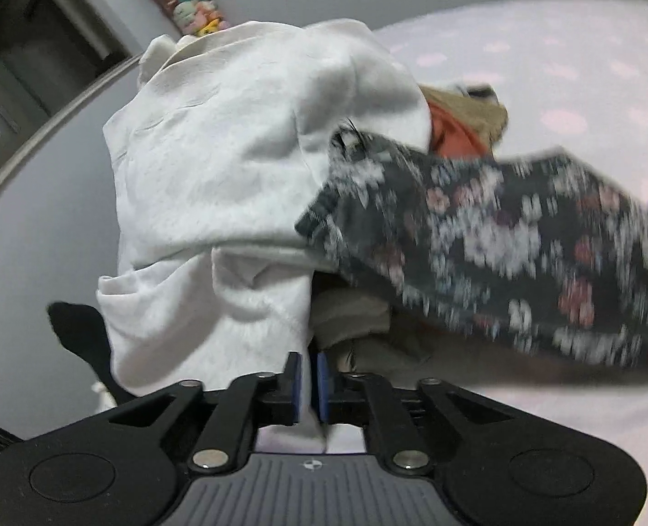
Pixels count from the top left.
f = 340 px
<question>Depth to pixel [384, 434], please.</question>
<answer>2.6 inches</answer>
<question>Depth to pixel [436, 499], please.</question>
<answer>1.8 inches</answer>
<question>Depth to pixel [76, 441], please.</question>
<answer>2.0 inches</answer>
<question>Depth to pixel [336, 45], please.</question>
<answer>10.3 inches</answer>
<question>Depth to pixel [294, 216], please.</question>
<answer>8.3 inches</answer>
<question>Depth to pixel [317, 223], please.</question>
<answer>7.8 inches</answer>
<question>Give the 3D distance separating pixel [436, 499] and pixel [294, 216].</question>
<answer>7.2 inches</answer>
